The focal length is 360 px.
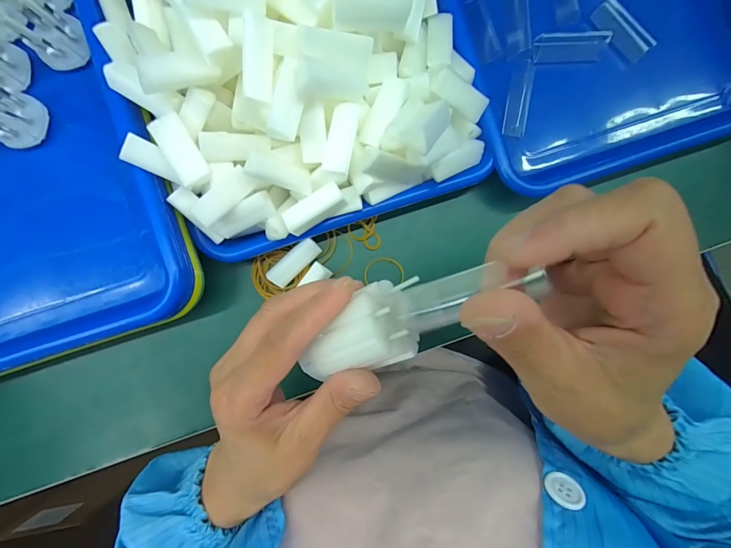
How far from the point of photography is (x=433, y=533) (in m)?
0.186

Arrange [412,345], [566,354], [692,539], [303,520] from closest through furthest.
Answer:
[566,354] < [412,345] < [303,520] < [692,539]

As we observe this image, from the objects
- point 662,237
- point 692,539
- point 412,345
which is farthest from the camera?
point 692,539

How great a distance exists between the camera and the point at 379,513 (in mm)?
199

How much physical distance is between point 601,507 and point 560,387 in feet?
0.384

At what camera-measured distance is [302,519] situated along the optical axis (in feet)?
0.665

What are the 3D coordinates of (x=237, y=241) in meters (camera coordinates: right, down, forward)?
(-0.097, -0.025, 0.278)

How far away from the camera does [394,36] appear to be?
26.4 cm

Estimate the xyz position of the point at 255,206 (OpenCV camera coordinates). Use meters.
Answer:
(-0.077, -0.047, 0.254)

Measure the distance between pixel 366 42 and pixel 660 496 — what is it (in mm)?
307

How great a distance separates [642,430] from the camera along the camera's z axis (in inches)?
6.12

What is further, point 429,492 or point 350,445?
point 350,445

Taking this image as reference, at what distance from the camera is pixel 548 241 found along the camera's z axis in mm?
111

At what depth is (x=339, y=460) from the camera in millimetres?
235

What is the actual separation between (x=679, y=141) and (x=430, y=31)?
0.213m

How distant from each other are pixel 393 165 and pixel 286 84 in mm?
82

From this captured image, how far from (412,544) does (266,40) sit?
28.5cm

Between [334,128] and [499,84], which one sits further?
[499,84]

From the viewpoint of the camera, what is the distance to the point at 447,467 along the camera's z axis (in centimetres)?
21.8

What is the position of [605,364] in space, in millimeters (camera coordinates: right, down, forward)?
(85, 32, 130)

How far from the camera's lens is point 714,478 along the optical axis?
0.594 ft

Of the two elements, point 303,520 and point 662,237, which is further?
point 303,520

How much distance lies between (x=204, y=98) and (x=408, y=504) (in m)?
0.273
